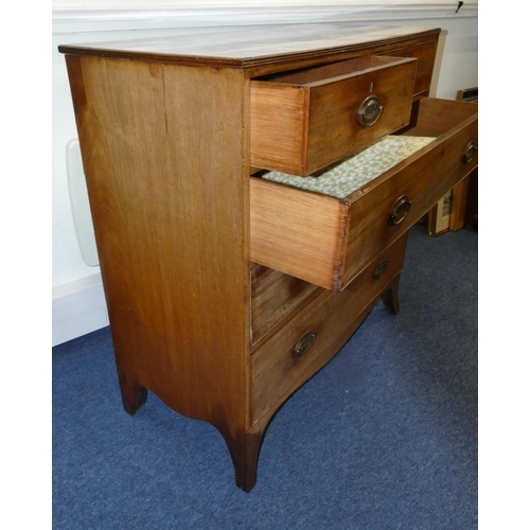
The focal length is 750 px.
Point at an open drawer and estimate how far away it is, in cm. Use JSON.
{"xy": [365, 210], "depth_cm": 195.0}
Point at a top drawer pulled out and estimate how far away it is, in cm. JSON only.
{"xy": [327, 110], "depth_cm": 187.3}
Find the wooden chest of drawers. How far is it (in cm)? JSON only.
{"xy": [244, 230], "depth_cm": 203.8}
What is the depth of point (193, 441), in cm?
278.8
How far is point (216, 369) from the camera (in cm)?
237.8
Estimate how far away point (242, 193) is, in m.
1.99
